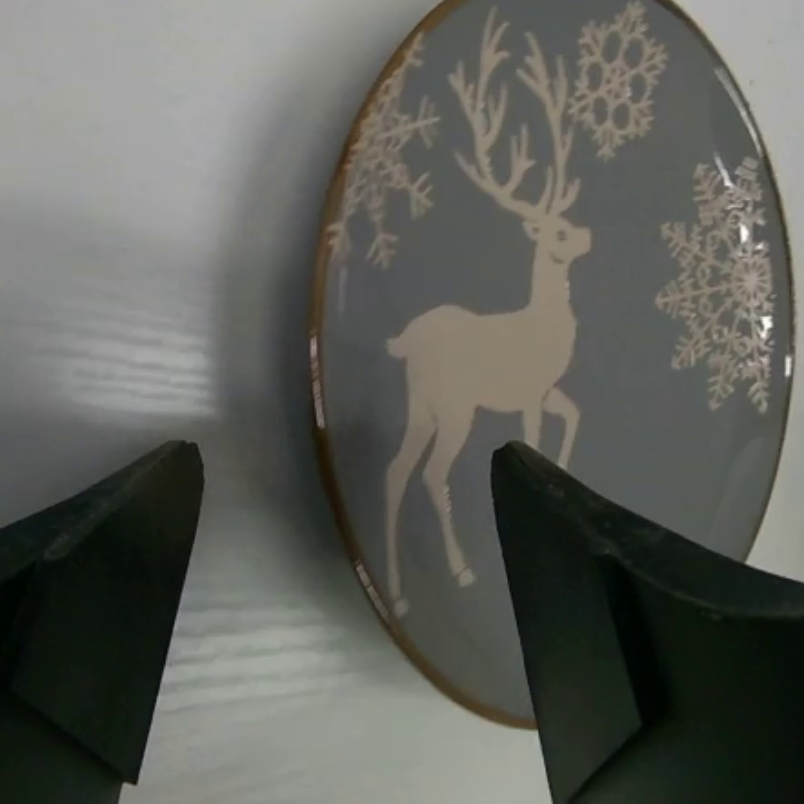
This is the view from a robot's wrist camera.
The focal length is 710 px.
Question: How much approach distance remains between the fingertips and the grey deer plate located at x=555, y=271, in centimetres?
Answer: 6.8

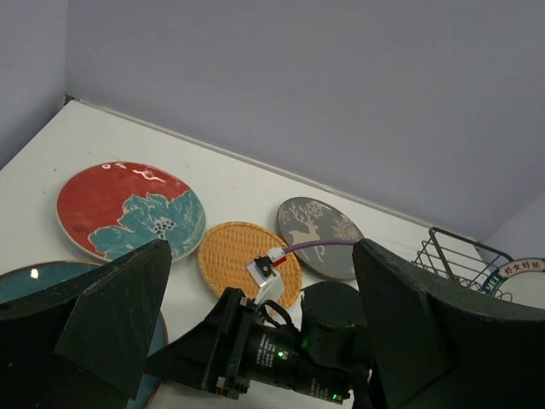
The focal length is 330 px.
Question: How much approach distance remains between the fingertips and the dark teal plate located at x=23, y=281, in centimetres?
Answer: 8.6

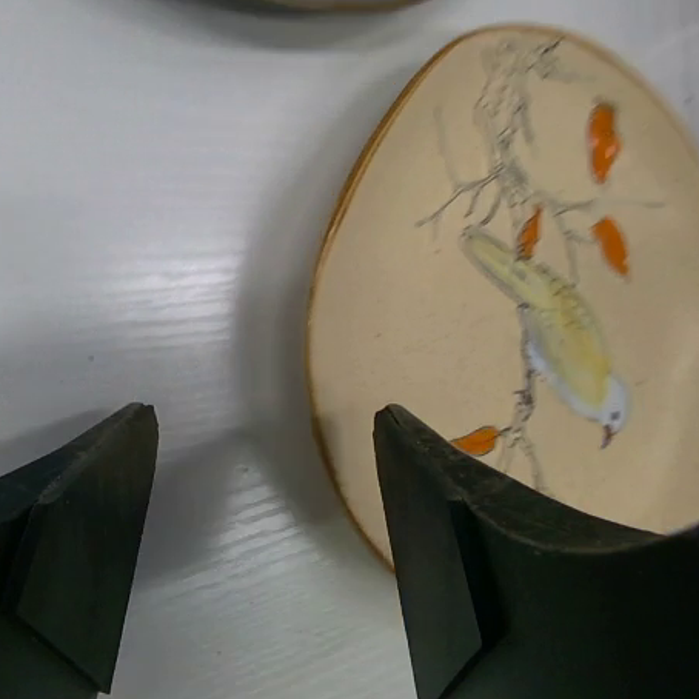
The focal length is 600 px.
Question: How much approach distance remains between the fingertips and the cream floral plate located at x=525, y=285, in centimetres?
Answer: 7.2

